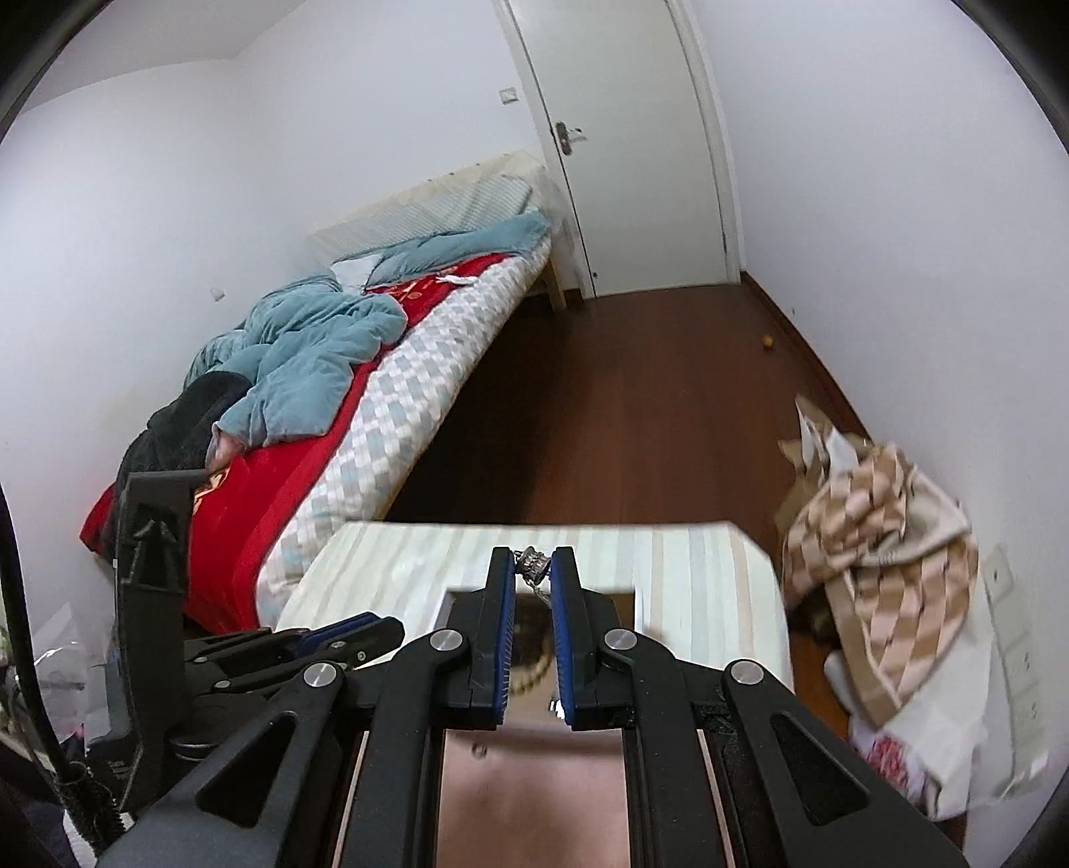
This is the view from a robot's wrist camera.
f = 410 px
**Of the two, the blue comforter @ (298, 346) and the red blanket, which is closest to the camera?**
the red blanket

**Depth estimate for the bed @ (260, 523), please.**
54.5 cm

